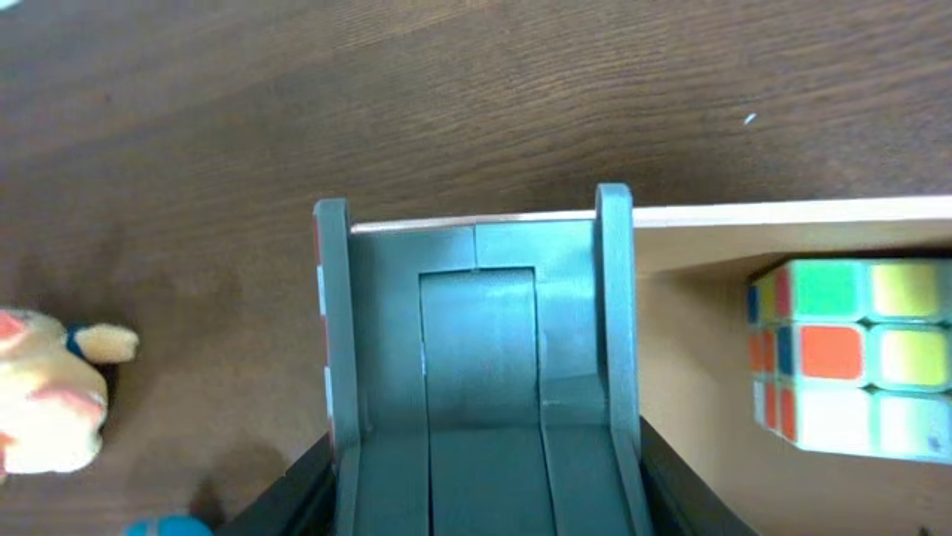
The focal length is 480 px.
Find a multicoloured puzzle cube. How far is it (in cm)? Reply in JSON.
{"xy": [848, 314], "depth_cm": 14.2}
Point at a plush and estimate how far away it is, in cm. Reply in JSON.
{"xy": [54, 393], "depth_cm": 25.6}
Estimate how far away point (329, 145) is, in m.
0.285
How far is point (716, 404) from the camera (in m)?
0.198
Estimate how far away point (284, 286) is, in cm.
28.0
